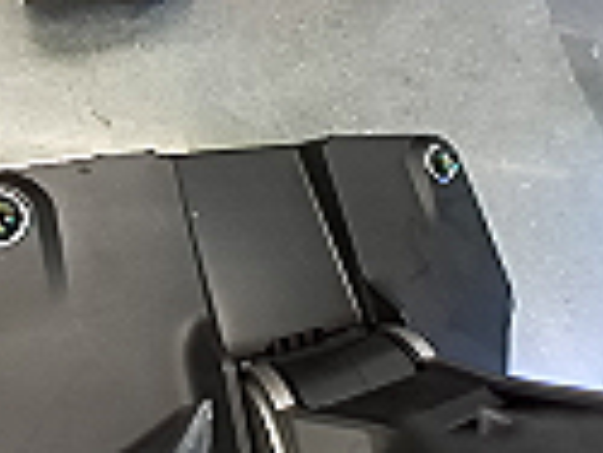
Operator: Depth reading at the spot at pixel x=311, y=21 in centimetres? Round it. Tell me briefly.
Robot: The spot at pixel x=311, y=21 sits 95 cm from the camera.
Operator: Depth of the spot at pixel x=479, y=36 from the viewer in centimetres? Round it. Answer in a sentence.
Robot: Looking through the camera, the spot at pixel x=479, y=36 is about 121 cm away.
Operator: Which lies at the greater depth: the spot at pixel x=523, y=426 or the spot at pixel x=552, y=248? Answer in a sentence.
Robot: Of the spot at pixel x=523, y=426 and the spot at pixel x=552, y=248, the more distant from the viewpoint is the spot at pixel x=552, y=248.
